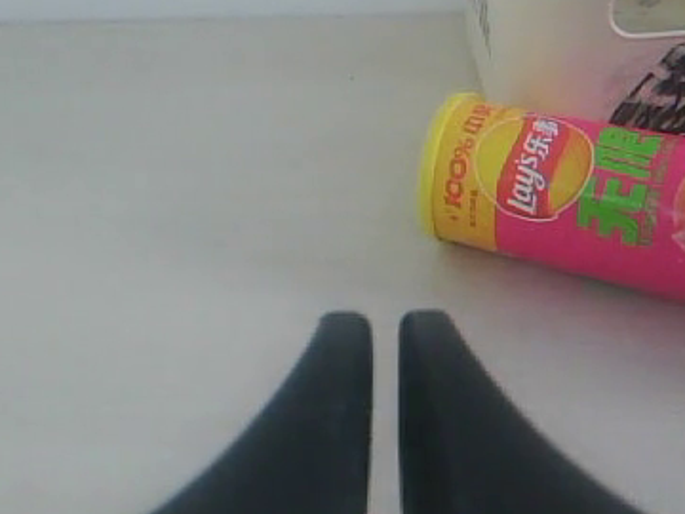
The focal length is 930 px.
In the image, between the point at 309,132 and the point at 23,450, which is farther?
the point at 309,132

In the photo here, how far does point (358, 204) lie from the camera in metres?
0.49

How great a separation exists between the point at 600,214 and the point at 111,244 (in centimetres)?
24.5

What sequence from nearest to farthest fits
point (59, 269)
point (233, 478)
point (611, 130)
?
point (233, 478) < point (611, 130) < point (59, 269)

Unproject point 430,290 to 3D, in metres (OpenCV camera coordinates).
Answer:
(0.041, 0.015, 0.431)

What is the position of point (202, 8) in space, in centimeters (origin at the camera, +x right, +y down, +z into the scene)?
(-10.7, -18.9, 70.6)

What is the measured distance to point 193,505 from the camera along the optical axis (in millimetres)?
73

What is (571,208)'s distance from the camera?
38.8 cm

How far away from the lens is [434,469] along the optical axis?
82 mm

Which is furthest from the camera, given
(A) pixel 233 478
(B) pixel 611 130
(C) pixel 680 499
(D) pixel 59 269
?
(D) pixel 59 269

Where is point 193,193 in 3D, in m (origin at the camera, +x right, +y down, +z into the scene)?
(-0.082, -0.035, 0.516)

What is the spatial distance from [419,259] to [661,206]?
0.12 metres

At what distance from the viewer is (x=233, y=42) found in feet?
2.20

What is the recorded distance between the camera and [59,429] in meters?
0.39

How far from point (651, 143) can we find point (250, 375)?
0.635ft

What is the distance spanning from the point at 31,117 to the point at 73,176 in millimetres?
89

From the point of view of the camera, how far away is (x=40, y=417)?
15.48 inches

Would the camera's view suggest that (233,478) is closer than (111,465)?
Yes

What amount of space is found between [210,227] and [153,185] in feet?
0.19

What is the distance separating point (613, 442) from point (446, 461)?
0.29m

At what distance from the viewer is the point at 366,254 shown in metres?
0.46

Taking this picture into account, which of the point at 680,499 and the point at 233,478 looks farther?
the point at 680,499

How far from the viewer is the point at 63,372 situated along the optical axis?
413mm
